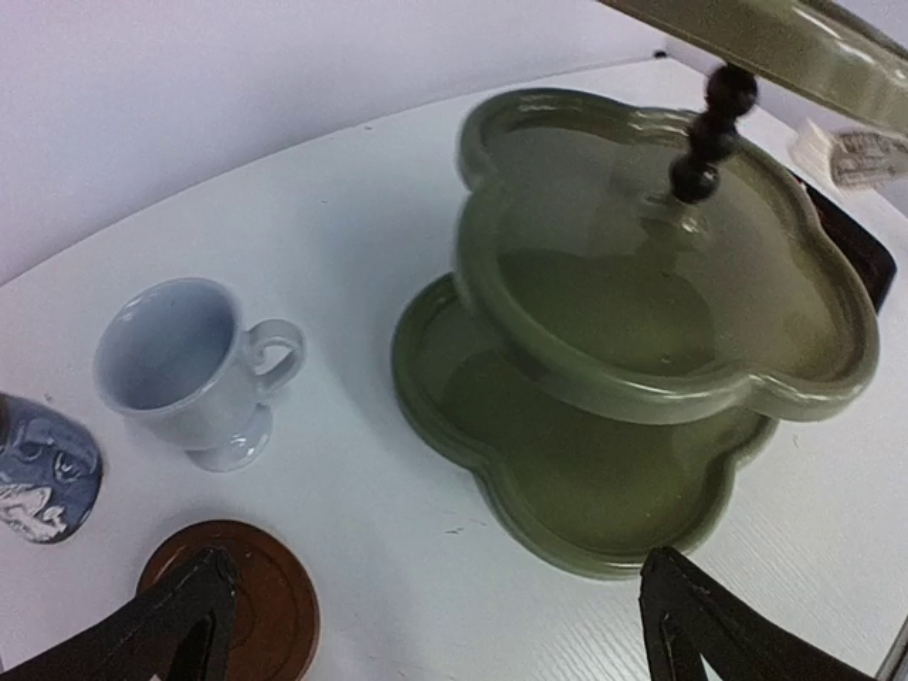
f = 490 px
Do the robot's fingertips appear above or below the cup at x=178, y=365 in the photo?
Below.

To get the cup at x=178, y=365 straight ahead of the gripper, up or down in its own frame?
Down.

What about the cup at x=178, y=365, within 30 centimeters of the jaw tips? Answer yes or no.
Yes.

